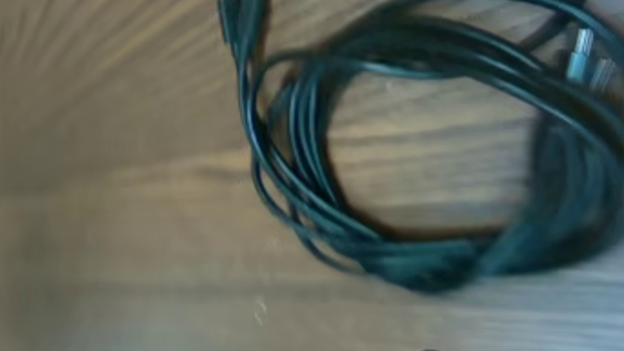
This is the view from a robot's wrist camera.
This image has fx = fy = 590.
Depth-wise, the spot at (28, 170) exceeds the spot at (264, 275) by 9 centimeters.
The spot at (519, 142) has a depth from the camera of 23 centimeters.
Measured from the camera, the spot at (130, 199) is 35 centimeters away.
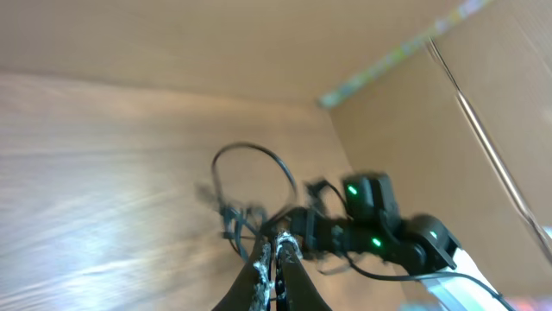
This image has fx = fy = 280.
Depth-wise, the spot at (134, 207) exceeds the spot at (78, 254) by 9 centimeters.
The spot at (203, 67) has a depth from the camera of 69 centimeters.
Measured from the camera, the spot at (468, 149) is 85 centimeters away.
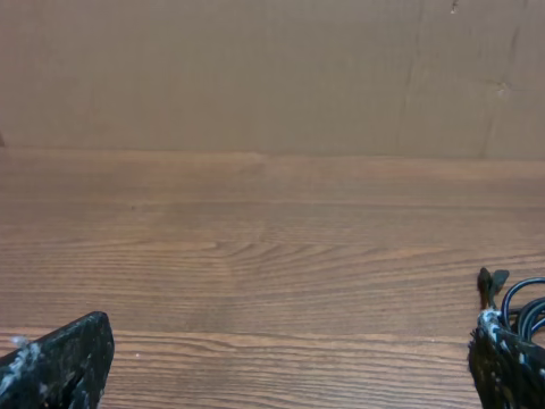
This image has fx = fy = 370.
Depth-wise, the spot at (120, 273) exceeds the spot at (27, 356) by 30 centimeters.
The spot at (441, 66) has a depth from the camera of 54 centimeters.
Measured from the camera, the spot at (542, 307) is 29 centimeters away.
